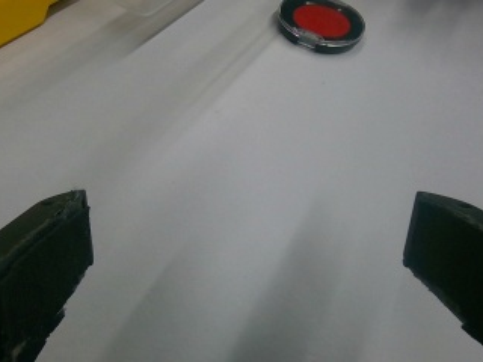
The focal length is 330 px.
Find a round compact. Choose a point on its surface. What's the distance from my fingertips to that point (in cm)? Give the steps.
Where the fingertips would meet: at (246, 202), depth ≈ 11.4 cm
Round compact: at (322, 24), depth ≈ 22.5 cm
Ahead = object depth − fingertip depth = 22.5 − 11.4 = 11.1 cm
Right of the fingertips ≈ 6.2 cm
Down from the fingertips ≈ -11.6 cm
Straight-line distance = √(ahead² + right² + down²) = √(11.1² + 6.2² + (-11.6)²) = 17.2 cm
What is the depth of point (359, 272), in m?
0.139
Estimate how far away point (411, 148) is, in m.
0.180
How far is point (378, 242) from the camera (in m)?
0.147
